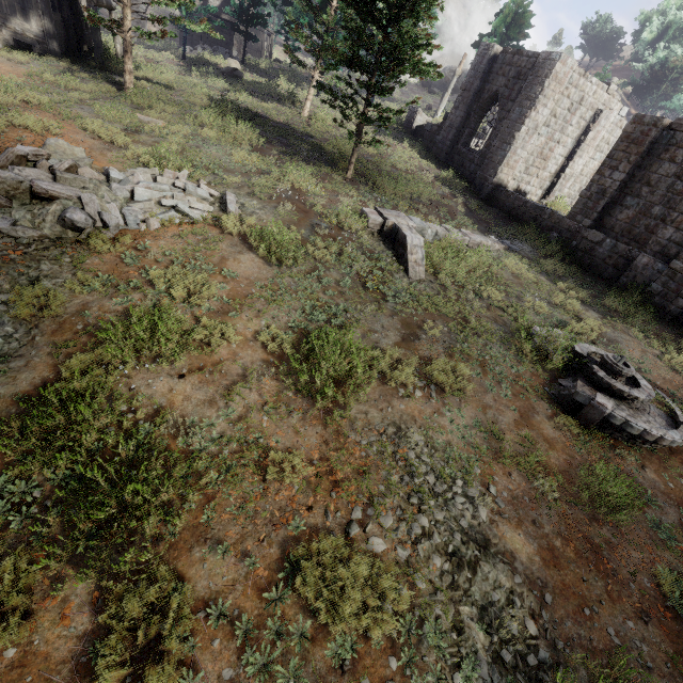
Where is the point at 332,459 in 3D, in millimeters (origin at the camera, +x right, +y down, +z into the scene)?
(-157, 2040, 5906)

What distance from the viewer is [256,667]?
3807 mm

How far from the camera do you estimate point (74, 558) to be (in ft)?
13.6

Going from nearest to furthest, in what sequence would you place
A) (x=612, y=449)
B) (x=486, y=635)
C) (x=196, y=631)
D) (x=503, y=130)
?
(x=196, y=631)
(x=486, y=635)
(x=612, y=449)
(x=503, y=130)

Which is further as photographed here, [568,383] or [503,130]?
[503,130]

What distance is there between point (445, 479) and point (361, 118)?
13.0 m

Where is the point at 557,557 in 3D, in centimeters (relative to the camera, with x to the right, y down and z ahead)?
(347, 347, 548)

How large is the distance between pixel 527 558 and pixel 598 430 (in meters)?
4.06

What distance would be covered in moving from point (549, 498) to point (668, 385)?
6.82 metres

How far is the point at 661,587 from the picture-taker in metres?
5.34

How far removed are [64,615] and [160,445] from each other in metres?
2.02

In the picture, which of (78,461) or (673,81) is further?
(673,81)

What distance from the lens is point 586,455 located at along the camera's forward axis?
7.22m

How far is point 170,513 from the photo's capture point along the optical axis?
4723 mm

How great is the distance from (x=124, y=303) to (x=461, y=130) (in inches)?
888

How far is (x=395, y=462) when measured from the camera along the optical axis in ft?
20.0

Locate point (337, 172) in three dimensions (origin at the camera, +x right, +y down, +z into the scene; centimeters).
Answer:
(-17, -755, 1525)

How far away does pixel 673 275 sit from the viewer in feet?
41.0

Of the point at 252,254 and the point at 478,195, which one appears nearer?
the point at 252,254

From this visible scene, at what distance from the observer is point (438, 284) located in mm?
11438

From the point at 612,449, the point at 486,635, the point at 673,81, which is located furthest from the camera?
the point at 673,81

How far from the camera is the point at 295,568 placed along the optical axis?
459cm

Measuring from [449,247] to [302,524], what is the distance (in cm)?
1109
